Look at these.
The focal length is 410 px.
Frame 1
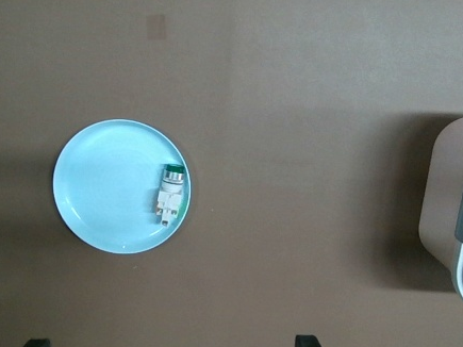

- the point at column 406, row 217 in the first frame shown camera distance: 23.7 inches
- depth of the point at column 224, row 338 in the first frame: 24.2 inches
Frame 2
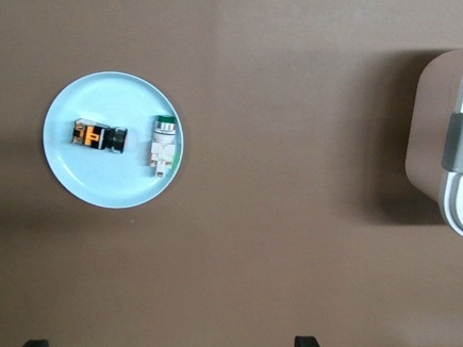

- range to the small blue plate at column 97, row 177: 22.3 inches
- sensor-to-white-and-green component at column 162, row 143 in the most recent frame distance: 21.2 inches
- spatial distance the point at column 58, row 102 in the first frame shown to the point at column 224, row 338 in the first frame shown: 16.4 inches
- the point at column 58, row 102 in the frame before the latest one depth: 21.1 inches
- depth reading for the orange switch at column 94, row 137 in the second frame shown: 20.7 inches
